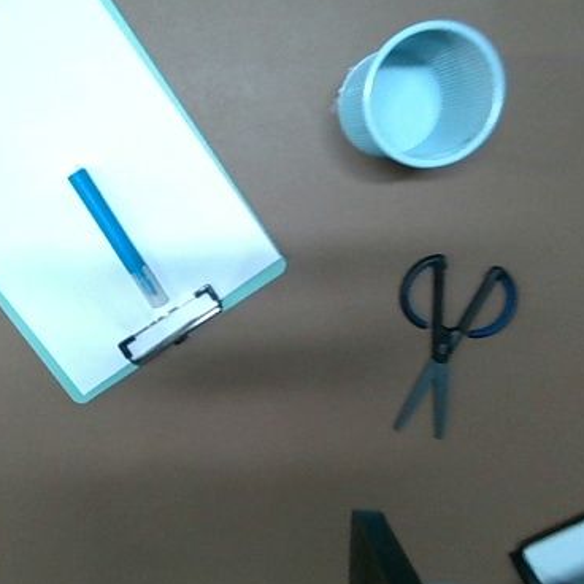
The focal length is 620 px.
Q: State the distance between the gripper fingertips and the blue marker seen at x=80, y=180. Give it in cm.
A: 37.1 cm.
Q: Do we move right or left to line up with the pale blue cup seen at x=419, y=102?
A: Right.
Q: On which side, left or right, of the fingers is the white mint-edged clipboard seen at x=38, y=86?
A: Left.
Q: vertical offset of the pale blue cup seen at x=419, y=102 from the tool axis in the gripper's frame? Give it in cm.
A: Up: 17.9 cm.
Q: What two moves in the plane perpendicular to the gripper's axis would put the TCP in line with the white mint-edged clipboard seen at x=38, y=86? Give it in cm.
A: Left: 12.7 cm, then up: 19.3 cm.
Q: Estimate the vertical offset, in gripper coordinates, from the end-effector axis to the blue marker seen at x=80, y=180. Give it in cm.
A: Up: 11.9 cm.
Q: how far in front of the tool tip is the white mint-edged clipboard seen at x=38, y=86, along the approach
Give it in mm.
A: 347 mm.
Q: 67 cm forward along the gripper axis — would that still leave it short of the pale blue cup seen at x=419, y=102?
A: No.
